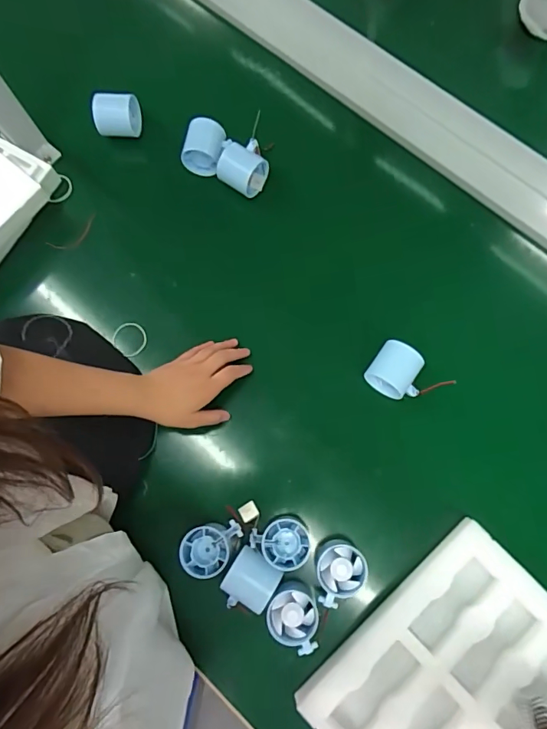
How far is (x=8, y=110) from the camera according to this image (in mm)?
597

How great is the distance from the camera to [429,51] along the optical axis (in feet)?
2.725

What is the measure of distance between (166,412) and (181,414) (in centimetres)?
1.7

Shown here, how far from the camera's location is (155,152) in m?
0.696

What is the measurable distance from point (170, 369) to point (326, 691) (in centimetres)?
39.5

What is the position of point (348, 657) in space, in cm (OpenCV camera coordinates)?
(8.1, 32.3, 49.0)

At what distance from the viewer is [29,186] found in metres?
0.602

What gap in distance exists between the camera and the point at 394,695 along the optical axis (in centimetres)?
47.8

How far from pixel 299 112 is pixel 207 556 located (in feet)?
3.282

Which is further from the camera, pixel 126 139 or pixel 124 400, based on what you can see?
pixel 126 139

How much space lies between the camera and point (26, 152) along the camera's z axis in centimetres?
64.8

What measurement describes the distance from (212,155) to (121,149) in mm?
150

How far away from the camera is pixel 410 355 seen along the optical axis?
57.1cm

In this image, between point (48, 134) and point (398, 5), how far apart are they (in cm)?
67.7

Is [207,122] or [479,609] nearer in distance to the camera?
[479,609]

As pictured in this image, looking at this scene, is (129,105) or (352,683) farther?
(129,105)

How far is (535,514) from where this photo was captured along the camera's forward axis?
1.619 metres

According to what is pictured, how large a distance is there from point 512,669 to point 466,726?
76mm

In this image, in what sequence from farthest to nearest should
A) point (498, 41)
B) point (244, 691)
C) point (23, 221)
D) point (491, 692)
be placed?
point (498, 41)
point (23, 221)
point (244, 691)
point (491, 692)

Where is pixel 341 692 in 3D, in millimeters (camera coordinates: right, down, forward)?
(72, 352, 475)

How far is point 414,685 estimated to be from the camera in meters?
0.476

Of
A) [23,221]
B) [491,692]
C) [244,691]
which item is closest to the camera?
[491,692]

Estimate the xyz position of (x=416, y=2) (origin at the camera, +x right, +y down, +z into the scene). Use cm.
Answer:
(25.5, -64.5, 86.2)
